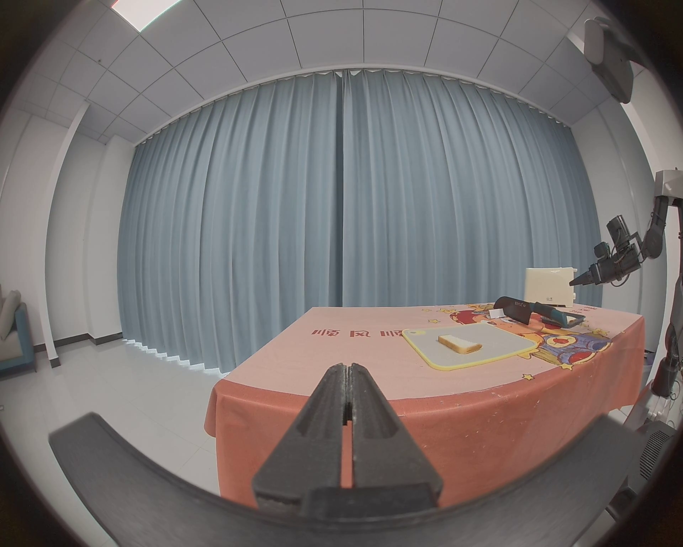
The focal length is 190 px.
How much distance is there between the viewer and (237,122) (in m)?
1.361

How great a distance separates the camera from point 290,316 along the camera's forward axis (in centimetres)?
128.4

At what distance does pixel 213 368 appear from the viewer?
4.353ft

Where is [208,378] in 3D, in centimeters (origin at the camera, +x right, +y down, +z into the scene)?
(-110.1, 89.3, 121.3)

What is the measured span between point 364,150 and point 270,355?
1.445 meters

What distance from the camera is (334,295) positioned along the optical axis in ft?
4.069

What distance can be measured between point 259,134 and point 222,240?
991 mm

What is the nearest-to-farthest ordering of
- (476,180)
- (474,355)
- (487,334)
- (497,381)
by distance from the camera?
(497,381), (474,355), (487,334), (476,180)

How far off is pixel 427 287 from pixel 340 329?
0.927 metres

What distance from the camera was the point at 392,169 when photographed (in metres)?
1.214

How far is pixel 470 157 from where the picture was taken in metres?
1.129

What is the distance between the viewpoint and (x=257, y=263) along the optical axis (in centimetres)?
130.8

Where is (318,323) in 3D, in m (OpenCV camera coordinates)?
(-0.063, 0.152, 0.529)

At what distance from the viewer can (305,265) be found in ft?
4.091

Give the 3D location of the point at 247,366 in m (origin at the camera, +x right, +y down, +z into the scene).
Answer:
(-0.153, 0.156, 0.266)

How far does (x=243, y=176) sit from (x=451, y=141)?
172.4cm

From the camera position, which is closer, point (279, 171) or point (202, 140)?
point (279, 171)

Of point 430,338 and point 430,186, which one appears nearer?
point 430,338

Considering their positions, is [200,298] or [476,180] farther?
[200,298]

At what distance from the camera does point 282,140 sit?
1281mm

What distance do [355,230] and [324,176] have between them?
0.459 meters

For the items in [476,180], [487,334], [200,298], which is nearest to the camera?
[487,334]

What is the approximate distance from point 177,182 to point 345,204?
173.5 cm
